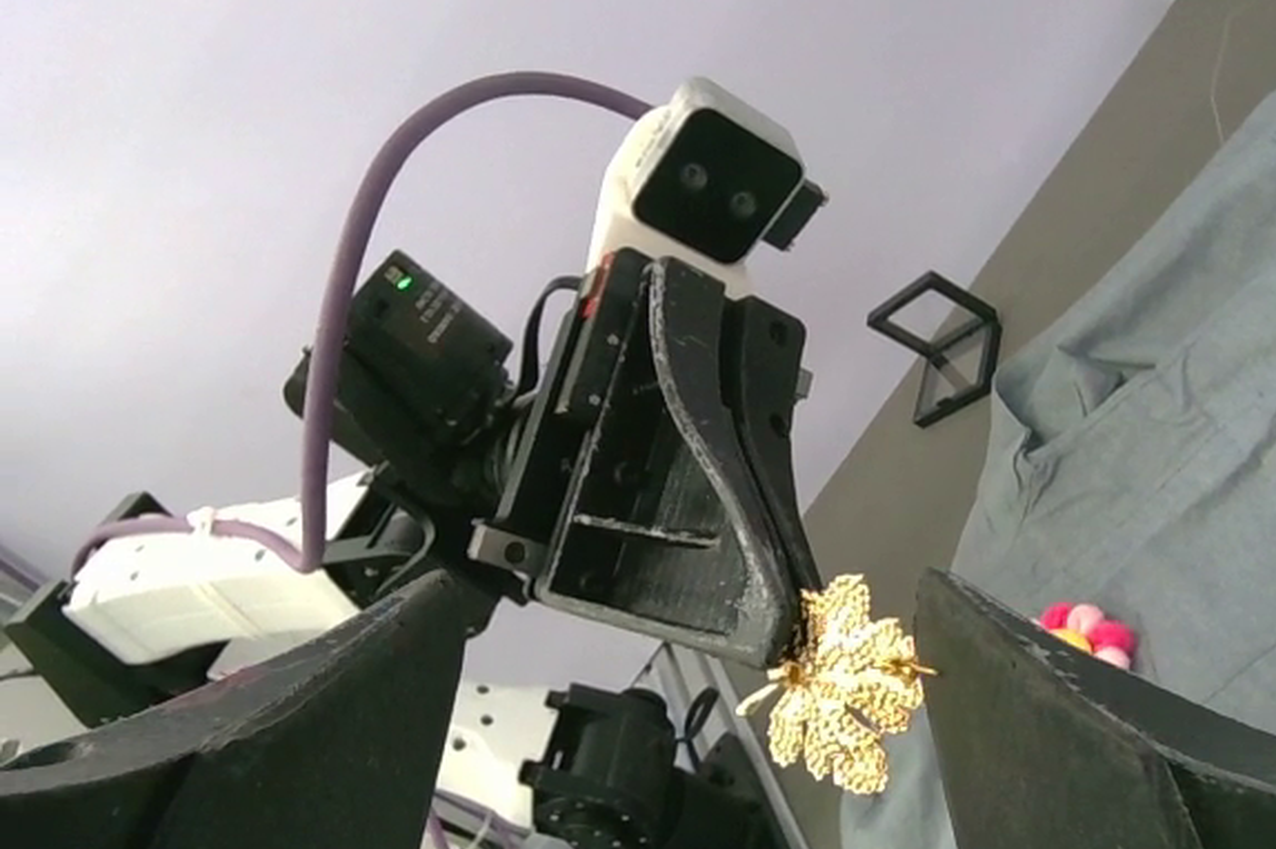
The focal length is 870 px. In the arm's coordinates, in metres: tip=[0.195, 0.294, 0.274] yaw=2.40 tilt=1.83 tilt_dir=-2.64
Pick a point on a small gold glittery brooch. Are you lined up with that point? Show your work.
Small gold glittery brooch: at (852, 687)
Spot straight below the gripper: (846, 691)
Gap right in the picture ≈ 0.001 m
Gap up in the picture ≈ 0.000 m
Picture right, in the arm's axes = (cos(yaw), sin(yaw)) = (cos(2.40), sin(2.40)) = (-0.737, 0.675)
Picture up, in the arm's axes = (-sin(yaw), cos(yaw)) = (-0.675, -0.737)
Move = gap right × picture right + gap up × picture up = 0.001 × (-0.737, 0.675) + 0.000 × (-0.675, -0.737) = (-0.001, 0.001) m
New position = tip + move = (0.195, 0.294) + (-0.001, 0.001) = (0.194, 0.295) m
Length of the move = √((-0.001)² + 0.001²) = 0.001 m
Lined up (within 0.02 m)? 0.001 < 0.02, so yes
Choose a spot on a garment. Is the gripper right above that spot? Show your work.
Garment: at (1203, 472)
Spot straight below the gripper: (846, 691)
Gap right in the picture ≈ 0.075 m
Gap up in the picture ≈ 0.237 m
Picture right, in the arm's axes = (cos(yaw), sin(yaw)) = (cos(2.40), sin(2.40)) = (-0.737, 0.675)
Picture up, in the arm's axes = (-sin(yaw), cos(yaw)) = (-0.675, -0.737)
Move = gap right × picture right + gap up × picture up = 0.075 × (-0.737, 0.675) + 0.237 × (-0.675, -0.737) = (-0.215, -0.124) m
New position = tip + move = (0.195, 0.294) + (-0.215, -0.124) = (-0.020, 0.170) m
Length of the move = √((-0.215)² + (-0.124)²) = 0.248 m
Lined up (within 0.02 m)? 0.248 ≥ 0.02, so no
